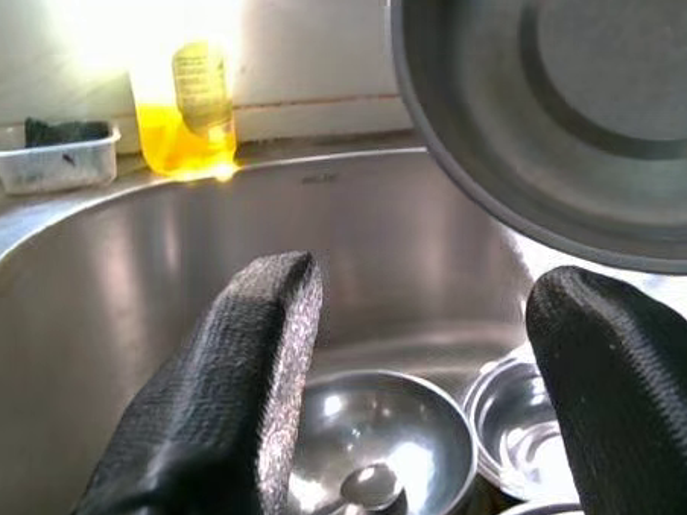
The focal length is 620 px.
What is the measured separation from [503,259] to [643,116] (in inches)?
13.20

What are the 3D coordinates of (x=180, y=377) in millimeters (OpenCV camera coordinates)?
(-17, 12, 66)

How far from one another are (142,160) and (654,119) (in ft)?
1.290

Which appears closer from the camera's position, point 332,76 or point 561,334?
point 561,334

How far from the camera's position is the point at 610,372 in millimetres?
73

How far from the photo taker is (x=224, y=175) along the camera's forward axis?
18.52 inches

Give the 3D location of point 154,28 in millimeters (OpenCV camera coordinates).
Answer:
(-132, -161, 431)

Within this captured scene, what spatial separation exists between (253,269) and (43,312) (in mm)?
308

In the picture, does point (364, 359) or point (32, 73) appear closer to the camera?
point (32, 73)

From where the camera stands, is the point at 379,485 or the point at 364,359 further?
the point at 364,359

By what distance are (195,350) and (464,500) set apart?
0.338 m

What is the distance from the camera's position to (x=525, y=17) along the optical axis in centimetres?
20.1

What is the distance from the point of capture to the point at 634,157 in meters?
0.190

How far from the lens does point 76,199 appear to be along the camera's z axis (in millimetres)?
420

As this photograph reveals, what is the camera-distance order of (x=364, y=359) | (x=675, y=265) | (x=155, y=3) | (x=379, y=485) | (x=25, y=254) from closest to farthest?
(x=675, y=265) < (x=25, y=254) < (x=379, y=485) < (x=155, y=3) < (x=364, y=359)

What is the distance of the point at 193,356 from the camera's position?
0.068 m

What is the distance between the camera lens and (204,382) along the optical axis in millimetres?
64

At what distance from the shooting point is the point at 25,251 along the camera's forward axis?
14.07 inches

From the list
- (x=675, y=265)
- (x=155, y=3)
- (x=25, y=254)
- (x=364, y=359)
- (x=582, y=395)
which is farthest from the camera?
(x=364, y=359)

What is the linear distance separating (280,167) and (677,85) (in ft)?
1.107

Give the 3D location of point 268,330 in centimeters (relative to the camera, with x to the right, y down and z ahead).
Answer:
(-0.8, 0.8, 7.1)

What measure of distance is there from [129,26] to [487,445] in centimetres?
40.4

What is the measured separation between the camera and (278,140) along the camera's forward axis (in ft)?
1.716
